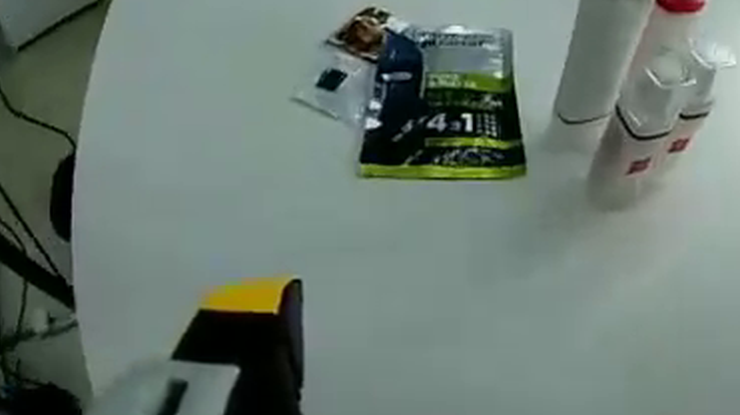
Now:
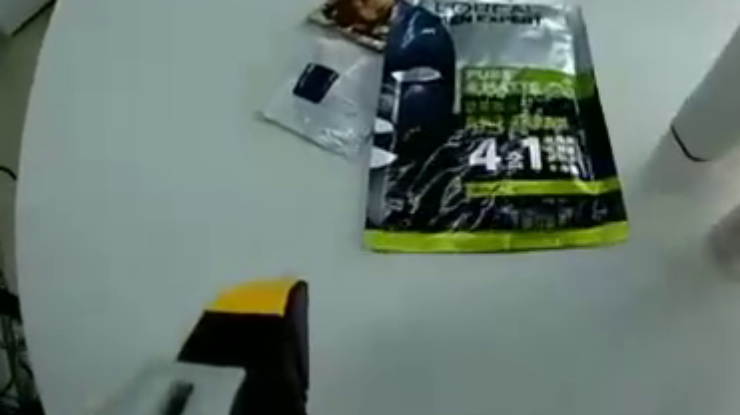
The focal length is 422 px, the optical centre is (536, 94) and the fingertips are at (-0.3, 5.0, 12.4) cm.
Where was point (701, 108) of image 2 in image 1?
[568, 88]
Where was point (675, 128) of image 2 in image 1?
[555, 104]
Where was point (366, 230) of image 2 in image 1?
[359, 164]
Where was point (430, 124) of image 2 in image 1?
[404, 105]
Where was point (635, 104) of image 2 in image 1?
[538, 94]
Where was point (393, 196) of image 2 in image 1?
[379, 145]
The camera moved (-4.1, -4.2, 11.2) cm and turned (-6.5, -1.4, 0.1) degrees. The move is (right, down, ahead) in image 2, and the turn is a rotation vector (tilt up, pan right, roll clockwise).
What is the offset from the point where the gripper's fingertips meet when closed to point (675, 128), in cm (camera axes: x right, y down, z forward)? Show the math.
In image 1: (555, 104)
Lens distortion: small
With the camera's turn undone = (555, 104) rotated by (6.5, 1.4, -0.1) degrees = (565, 56)
Parallax in x = 565 - 675 = -110 px
Pixels from centre = 565 - 536 = 29 px
Depth = (focal length * move right - pixels from centre * move ahead) / parallax = (422 * (-4.1) - 29 * 11.2) / (-110) = (-1730.2 - 324.8) / (-110) = -2055 / (-110) = 18.7 cm
Right of the camera ~ 6.4 cm
Down from the camera ~ 1.6 cm
Offset = (right, down, depth) - fingertips = (6.4, 1.6, 18.7) - (-0.3, 5.0, 12.4) = (6.7, -3.4, 6.3) cm
Would closing now pinch that exact spot? no
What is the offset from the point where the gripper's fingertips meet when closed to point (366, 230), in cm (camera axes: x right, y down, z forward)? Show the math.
In image 1: (359, 164)
Lens distortion: significant, but it mostly cancels in the depth
With the camera's turn undone = (359, 164) rotated by (6.5, 1.4, -0.1) degrees = (373, 115)
Parallax in y = 115 - 230 = -115 px
Pixels from centre = 115 - 94 = 21 px
Depth = (focal length * move down - pixels from centre * move ahead) / parallax = (422 * (-4.2) - 21 * 11.2) / (-115) = (-1772.4 - 235.2) / (-115) = -2007.6 / (-115) = 17.5 cm
Right of the camera ~ -7.8 cm
Down from the camera ~ 6.2 cm
Offset = (right, down, depth) - fingertips = (-7.8, 6.2, 17.5) - (-0.3, 5.0, 12.4) = (-7.5, 1.2, 5.1) cm
Would closing now pinch that exact spot? no
